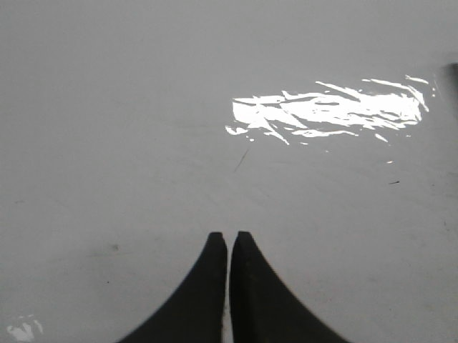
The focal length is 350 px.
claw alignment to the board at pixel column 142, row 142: 2.0 in to the left / 0.2 in up
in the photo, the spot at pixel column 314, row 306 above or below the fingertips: below
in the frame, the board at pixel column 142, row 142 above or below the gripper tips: above
